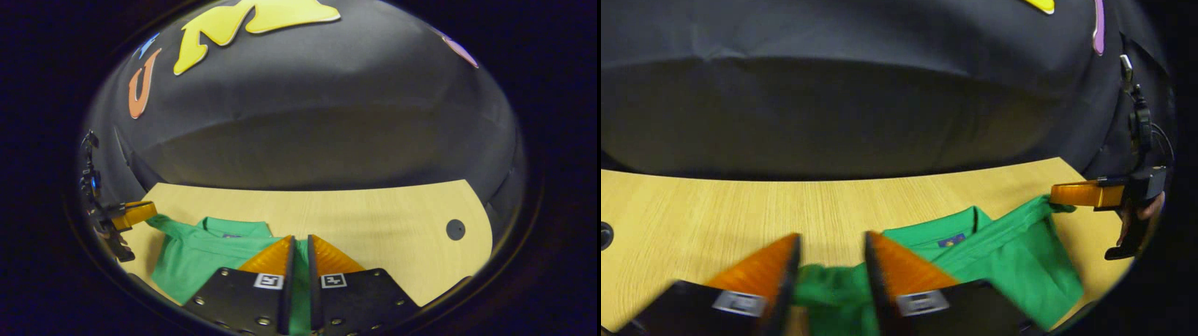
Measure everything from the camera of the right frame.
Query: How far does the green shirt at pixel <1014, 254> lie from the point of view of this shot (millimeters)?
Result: roughly 252 mm
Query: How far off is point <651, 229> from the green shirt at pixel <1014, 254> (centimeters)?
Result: roughly 42.0 cm
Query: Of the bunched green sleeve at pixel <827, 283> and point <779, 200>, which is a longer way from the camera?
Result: point <779, 200>
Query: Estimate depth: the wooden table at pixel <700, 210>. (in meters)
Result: roughly 0.187 m
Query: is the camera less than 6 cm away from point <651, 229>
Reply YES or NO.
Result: NO
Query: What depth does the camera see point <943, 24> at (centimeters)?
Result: roughly 21.4 cm
